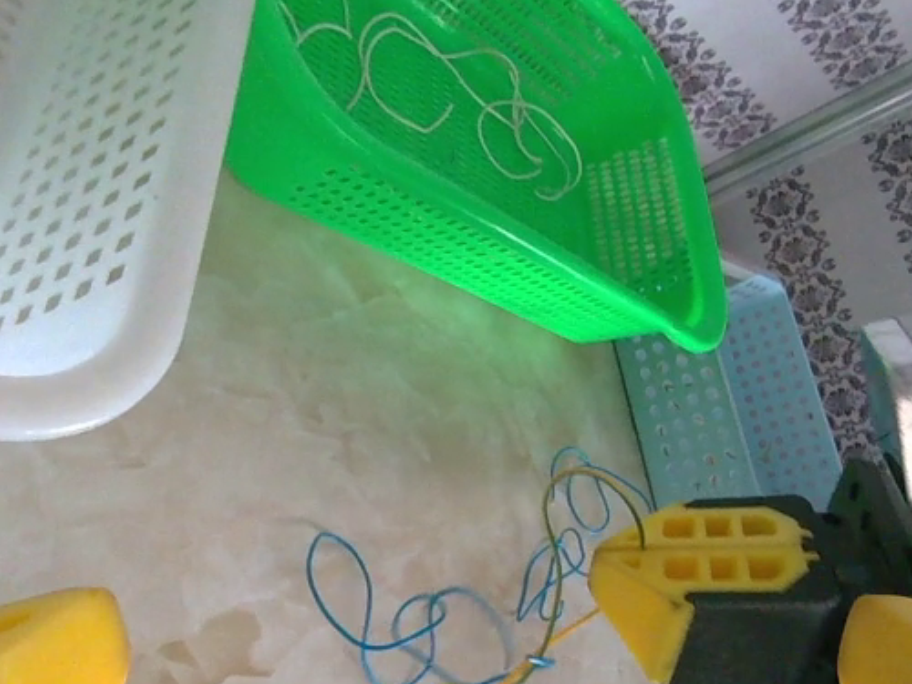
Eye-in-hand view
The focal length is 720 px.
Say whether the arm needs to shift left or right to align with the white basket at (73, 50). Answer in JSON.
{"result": "left"}
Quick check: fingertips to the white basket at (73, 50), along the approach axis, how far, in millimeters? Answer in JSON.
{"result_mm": 222}
